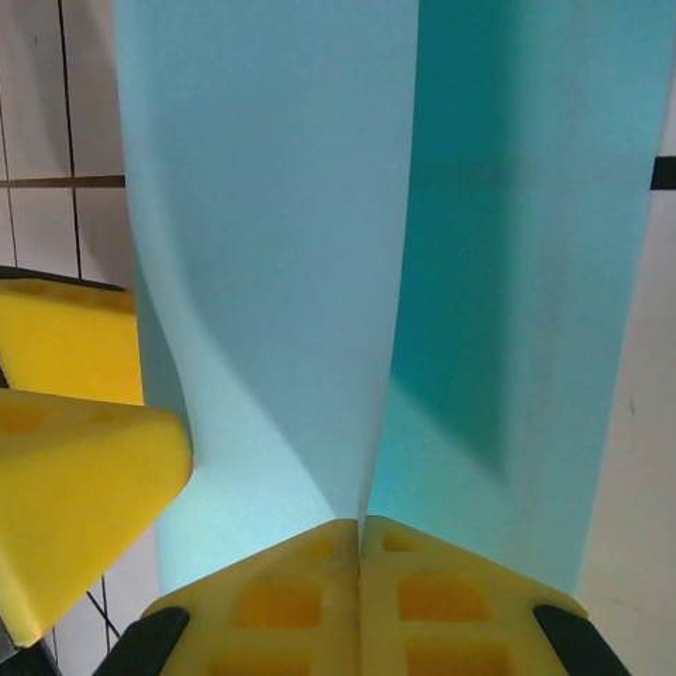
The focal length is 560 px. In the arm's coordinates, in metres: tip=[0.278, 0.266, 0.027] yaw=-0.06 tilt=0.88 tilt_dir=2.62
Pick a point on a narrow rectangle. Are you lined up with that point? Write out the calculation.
Narrow rectangle: at (42, 210)
Spot straight below the gripper: (422, 518)
Error right in the image: about -0.213 m
Error up in the image: about 0.079 m
Image right, in the arm's axes = (cos(yaw), sin(yaw)) = (cos(-0.06), sin(-0.06)) = (0.998, -0.060)
Image up, in the arm's axes = (-sin(yaw), cos(yaw)) = (0.060, 0.998)
Move = error right * image right + error up * image up = -0.213 * (0.998, -0.060) + 0.079 * (0.060, 0.998) = (-0.208, 0.092) m
New position = tip + move = (0.278, 0.266) + (-0.208, 0.092) = (0.070, 0.358) m
Distance to move = sqrt((-0.208)^2 + 0.092^2) = 0.227 m
Lined up (within 0.02 m)? 0.227 >= 0.02, so no
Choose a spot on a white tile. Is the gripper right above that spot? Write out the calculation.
White tile: at (27, 24)
Spot straight below the gripper: (422, 518)
Error right in the image: about -0.204 m
Error up in the image: about 0.155 m
Image right, in the arm's axes = (cos(yaw), sin(yaw)) = (cos(-0.06), sin(-0.06)) = (0.998, -0.060)
Image up, in the arm's axes = (-sin(yaw), cos(yaw)) = (0.060, 0.998)
Move = error right * image right + error up * image up = -0.204 * (0.998, -0.060) + 0.155 * (0.060, 0.998) = (-0.194, 0.167) m
New position = tip + move = (0.278, 0.266) + (-0.194, 0.167) = (0.084, 0.433) m
Distance to move = sqrt((-0.194)^2 + 0.167^2) = 0.256 m
Lined up (within 0.02 m)? 0.256 >= 0.02, so no
